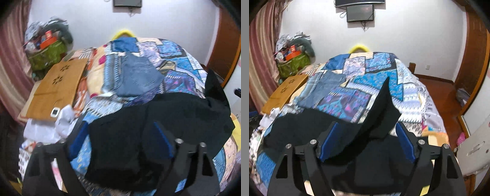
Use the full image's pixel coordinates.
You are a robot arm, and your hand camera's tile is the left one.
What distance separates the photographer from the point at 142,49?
0.606 metres

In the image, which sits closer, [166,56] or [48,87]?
[48,87]

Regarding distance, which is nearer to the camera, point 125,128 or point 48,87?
point 125,128

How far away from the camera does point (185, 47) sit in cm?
133.4

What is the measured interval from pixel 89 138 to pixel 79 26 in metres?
1.551

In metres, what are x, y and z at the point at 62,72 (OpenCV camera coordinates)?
(-0.392, -0.169, 0.523)

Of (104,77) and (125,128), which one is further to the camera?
(104,77)

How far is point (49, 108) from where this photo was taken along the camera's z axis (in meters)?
0.342

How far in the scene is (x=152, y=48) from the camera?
0.624 m

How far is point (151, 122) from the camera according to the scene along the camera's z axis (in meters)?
0.215

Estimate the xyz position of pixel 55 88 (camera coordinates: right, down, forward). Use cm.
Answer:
(-36.3, -4.8, 42.4)

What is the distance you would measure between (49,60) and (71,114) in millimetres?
1167

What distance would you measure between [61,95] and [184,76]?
0.604 m

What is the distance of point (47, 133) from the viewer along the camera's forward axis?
1.105ft

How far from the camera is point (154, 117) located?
0.718ft

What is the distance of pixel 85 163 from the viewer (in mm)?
197

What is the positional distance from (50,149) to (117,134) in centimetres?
17.6
